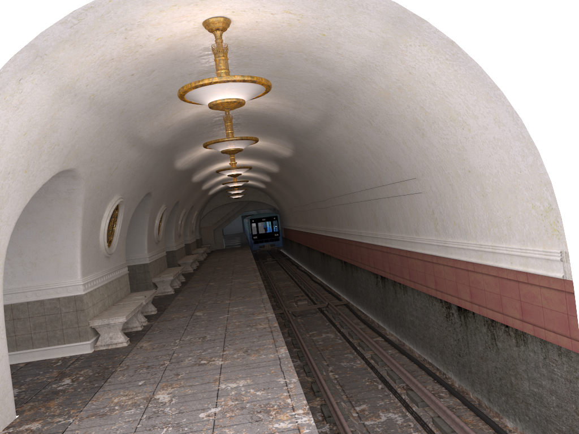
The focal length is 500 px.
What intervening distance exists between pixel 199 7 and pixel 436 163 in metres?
3.56

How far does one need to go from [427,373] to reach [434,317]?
92 centimetres

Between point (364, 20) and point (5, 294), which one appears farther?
point (5, 294)

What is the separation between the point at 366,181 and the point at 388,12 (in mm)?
5771

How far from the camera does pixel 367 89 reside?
6.57 meters

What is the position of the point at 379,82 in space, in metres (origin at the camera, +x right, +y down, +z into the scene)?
(1.10, -1.65, 6.17)

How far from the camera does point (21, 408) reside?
586 centimetres

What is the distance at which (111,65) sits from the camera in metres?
5.44

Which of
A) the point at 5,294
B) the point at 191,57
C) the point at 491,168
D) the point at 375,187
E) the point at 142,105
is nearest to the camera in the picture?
the point at 491,168

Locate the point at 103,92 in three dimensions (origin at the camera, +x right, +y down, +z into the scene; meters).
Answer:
(-2.21, -1.48, 5.95)

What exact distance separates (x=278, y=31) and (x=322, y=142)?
5.07 metres

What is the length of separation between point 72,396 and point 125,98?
150 inches

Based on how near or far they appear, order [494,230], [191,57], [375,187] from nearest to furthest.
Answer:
[494,230]
[191,57]
[375,187]

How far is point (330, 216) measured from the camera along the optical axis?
15775 millimetres

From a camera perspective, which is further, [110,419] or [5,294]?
[5,294]

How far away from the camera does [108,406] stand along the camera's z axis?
555 cm

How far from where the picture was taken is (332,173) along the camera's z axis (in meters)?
12.5

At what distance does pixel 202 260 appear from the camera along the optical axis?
26324 mm

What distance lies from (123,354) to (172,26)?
16.7 feet

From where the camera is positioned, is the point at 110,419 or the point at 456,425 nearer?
the point at 110,419

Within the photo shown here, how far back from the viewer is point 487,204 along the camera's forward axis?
5755 millimetres

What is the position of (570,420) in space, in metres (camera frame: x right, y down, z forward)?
(2.78, 2.02, 4.97)

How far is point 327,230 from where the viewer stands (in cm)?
1682
